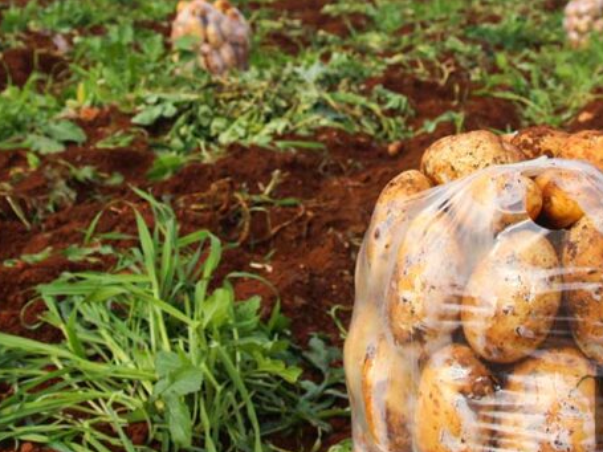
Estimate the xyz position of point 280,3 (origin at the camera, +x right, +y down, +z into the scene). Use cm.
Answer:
(-27, -281, 1205)

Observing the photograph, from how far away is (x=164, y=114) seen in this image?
460cm

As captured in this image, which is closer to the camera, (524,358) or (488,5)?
(524,358)

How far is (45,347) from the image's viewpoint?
235cm

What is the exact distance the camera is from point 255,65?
21.2 ft

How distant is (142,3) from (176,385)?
28.8 ft

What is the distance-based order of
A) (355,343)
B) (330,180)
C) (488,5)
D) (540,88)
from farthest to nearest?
(488,5) → (540,88) → (330,180) → (355,343)

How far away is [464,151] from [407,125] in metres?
3.41

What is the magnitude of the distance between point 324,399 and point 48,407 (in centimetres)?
69

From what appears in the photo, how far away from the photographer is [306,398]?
241 centimetres

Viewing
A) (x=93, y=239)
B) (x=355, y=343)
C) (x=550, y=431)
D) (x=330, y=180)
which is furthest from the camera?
(x=330, y=180)

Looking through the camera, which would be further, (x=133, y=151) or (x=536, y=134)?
(x=133, y=151)

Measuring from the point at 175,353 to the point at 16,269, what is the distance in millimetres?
879

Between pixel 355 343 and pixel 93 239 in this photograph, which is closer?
pixel 355 343

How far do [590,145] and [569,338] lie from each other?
0.45 meters

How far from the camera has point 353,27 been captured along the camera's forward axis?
9620mm

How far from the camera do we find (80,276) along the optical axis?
2752 mm

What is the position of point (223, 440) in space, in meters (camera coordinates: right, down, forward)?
(-0.19, 0.51, 2.34)

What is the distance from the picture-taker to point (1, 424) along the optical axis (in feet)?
7.34

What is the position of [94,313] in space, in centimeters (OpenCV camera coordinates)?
(-54, 23, 256)

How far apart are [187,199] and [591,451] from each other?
232cm

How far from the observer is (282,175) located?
3.92 meters

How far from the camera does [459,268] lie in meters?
1.58
